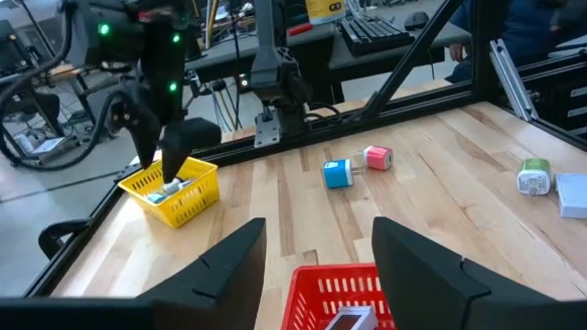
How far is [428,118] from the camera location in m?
0.592

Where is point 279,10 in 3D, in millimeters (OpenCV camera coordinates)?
(-24, -267, 567)

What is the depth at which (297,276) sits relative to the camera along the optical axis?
0.272 m

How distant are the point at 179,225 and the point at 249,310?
43.6cm

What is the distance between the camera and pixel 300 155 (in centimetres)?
58.5

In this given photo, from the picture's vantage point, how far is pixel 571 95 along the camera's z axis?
58.4 cm

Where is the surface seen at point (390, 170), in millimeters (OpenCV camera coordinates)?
(142, 8, 478)

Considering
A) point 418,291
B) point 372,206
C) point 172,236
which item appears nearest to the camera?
point 418,291

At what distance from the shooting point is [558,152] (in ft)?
1.372

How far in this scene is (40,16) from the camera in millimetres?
4368

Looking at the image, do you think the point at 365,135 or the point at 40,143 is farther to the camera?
the point at 40,143

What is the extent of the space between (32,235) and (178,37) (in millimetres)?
2820

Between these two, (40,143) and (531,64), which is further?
(40,143)

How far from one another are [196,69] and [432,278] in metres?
0.980

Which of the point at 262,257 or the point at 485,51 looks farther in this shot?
the point at 485,51

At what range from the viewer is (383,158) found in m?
0.467

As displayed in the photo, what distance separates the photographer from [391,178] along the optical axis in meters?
0.460

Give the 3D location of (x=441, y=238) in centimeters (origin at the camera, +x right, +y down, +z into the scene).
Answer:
(15.7, 7.9, 34.3)

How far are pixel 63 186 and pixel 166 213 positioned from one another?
131.63 inches

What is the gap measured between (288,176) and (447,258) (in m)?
0.461

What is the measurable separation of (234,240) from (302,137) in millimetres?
536

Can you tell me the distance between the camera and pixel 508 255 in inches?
12.06

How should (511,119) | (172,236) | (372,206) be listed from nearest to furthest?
(372,206), (172,236), (511,119)
